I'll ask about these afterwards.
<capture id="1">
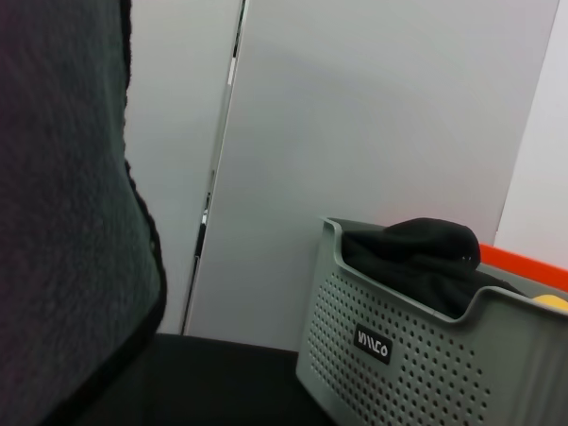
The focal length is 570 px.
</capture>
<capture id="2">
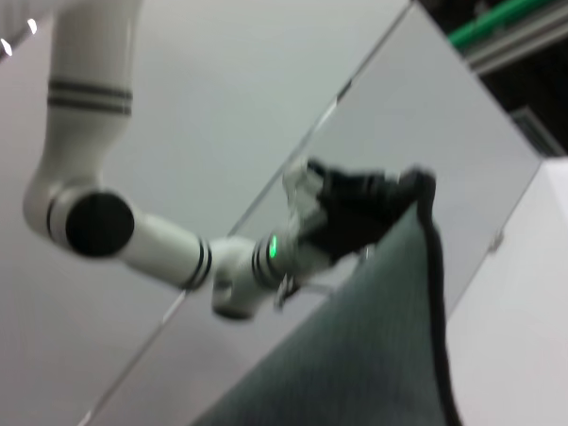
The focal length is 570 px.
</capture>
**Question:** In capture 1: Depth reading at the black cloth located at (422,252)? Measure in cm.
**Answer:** 55.7 centimeters

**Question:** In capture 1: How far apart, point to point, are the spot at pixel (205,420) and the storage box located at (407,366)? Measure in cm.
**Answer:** 20.2 centimeters

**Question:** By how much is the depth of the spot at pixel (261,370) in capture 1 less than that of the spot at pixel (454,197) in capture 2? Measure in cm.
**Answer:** 35.3 centimeters

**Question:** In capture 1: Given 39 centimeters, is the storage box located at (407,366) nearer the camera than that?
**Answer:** Nope

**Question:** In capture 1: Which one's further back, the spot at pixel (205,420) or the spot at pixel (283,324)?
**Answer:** The spot at pixel (283,324)

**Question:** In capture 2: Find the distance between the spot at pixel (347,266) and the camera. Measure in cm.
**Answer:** 91.0 centimeters

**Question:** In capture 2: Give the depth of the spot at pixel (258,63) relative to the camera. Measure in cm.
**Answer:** 86.9 centimeters

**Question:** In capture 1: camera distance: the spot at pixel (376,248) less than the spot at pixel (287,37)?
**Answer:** Yep

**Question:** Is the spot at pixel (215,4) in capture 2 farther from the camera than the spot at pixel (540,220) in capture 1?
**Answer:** Yep

